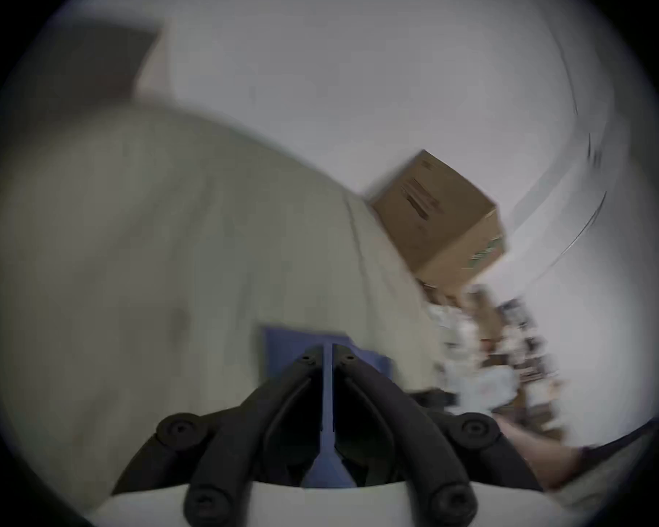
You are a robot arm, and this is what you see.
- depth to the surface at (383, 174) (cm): 112.7
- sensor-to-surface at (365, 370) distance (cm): 8.0
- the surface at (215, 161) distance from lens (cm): 46.2
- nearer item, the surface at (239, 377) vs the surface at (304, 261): surface at (239, 377)
